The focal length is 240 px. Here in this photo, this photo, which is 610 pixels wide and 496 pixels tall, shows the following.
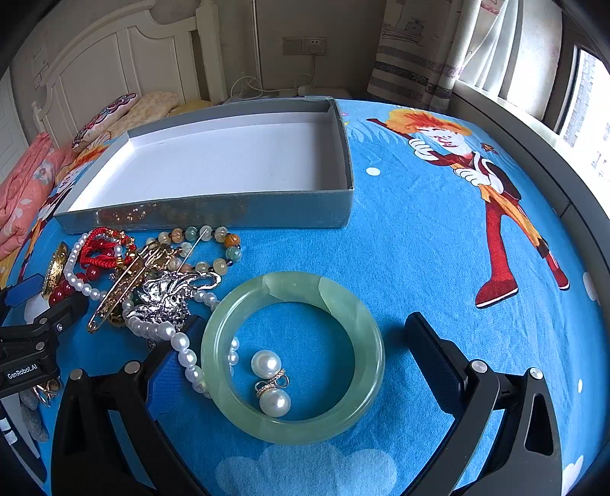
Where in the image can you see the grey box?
[214,212]

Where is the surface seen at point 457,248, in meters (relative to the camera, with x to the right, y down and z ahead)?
(0.105, -0.002, 0.140)

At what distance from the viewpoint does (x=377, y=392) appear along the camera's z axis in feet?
0.26

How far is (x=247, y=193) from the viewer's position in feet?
0.41

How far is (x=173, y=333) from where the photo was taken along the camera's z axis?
0.279 ft

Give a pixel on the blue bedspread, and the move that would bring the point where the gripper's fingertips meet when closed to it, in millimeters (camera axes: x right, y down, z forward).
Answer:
(419, 267), offset (68, -27, 3)

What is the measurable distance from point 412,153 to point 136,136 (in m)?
0.35

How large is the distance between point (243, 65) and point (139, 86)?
20.84 inches

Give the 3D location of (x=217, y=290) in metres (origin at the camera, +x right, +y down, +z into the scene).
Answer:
(-0.049, 0.021, 0.123)

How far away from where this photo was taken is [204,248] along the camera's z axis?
0.14 meters

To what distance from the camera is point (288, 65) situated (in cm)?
74.3

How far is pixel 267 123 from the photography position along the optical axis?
0.24 metres

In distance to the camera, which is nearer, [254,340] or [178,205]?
[254,340]

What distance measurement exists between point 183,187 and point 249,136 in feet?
0.31

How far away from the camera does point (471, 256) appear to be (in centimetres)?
13.6

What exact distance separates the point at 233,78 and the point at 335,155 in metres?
0.94

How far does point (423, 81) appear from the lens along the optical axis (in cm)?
49.6

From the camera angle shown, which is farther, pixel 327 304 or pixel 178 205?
pixel 178 205

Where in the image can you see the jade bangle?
[292, 357]

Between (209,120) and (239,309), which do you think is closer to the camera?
(239,309)
